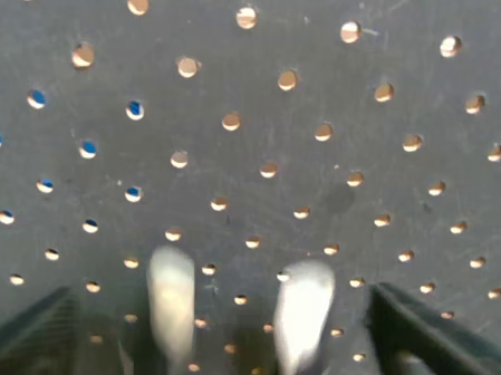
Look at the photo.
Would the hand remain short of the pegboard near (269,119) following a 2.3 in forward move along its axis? nope
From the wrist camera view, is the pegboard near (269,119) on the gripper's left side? nope
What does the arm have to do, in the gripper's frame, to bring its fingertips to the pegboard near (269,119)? right 0.5 in, up 1.8 in and forward 1.0 in
